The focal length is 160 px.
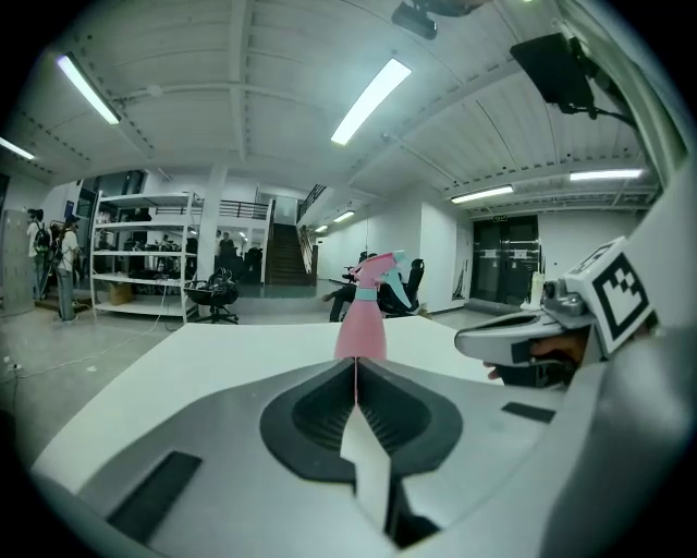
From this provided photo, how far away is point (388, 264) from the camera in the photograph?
0.713ft

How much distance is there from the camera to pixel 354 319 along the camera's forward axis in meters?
0.215

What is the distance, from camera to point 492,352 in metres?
0.119

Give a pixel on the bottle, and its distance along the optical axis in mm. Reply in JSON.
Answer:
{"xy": [361, 327], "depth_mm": 209}

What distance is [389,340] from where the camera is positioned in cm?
44.9

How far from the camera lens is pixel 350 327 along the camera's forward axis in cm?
21.5

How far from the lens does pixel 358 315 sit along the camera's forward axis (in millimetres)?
215

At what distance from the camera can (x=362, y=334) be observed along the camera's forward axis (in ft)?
0.678

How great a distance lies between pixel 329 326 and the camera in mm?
534
